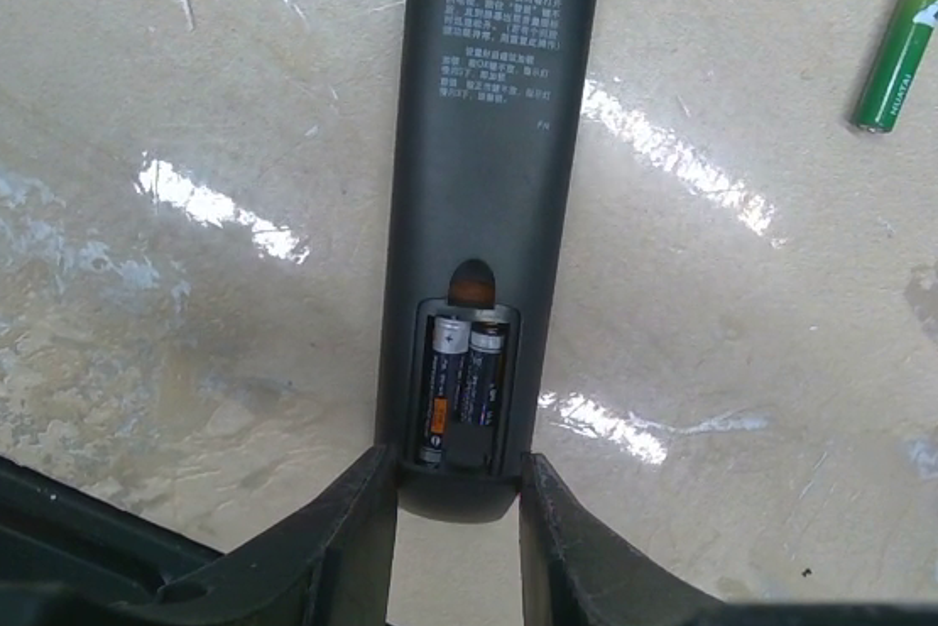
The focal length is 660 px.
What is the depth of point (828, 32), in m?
0.177
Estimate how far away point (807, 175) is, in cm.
18.8
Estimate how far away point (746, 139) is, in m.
0.184
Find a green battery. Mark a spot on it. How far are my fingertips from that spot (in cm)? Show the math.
Where the fingertips would meet: pixel (455, 471), depth ≈ 14.8 cm
Green battery: pixel (923, 0), depth ≈ 16.8 cm
Forward = object depth − fingertip depth = 16.8 − 14.8 = 2.0 cm
Right of the fingertips ≈ 11.9 cm
Down from the fingertips ≈ -11.7 cm
Distance = √(forward² + right² + down²) = √(2.0² + 11.9² + (-11.7)²) = 16.8 cm
